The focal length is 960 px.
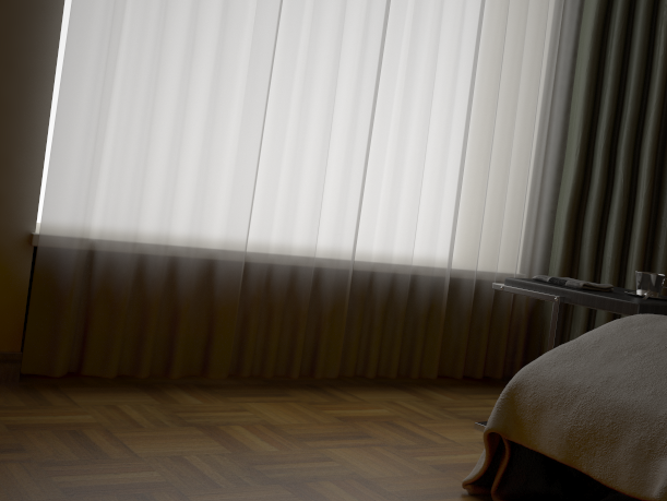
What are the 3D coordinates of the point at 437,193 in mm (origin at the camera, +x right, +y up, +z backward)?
(408, 224, -3776)

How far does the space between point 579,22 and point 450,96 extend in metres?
0.79

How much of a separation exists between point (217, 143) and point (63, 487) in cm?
142

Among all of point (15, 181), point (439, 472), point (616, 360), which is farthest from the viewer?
point (15, 181)

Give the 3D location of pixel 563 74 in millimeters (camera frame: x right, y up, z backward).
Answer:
(988, 753, -4073)

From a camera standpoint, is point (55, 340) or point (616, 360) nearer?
point (616, 360)

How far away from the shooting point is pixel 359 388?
3.70 m

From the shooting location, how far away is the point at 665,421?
6.66 feet

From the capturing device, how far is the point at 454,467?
2754mm

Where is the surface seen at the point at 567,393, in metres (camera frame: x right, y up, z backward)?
(0.55, -0.33, -2.26)

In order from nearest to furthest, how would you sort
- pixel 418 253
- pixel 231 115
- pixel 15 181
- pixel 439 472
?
pixel 439 472 → pixel 15 181 → pixel 231 115 → pixel 418 253

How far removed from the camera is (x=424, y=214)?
380cm

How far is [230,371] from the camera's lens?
3.45 m

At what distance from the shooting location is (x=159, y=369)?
330 cm

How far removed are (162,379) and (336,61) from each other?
1.29 m

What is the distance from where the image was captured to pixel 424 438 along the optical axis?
3048 millimetres

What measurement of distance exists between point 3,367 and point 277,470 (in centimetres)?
108

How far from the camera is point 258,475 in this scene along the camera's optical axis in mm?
2462

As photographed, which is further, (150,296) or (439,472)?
(150,296)

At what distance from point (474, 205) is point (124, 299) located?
1502mm

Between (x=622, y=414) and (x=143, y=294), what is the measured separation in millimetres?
1694

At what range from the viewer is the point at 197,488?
90.8 inches
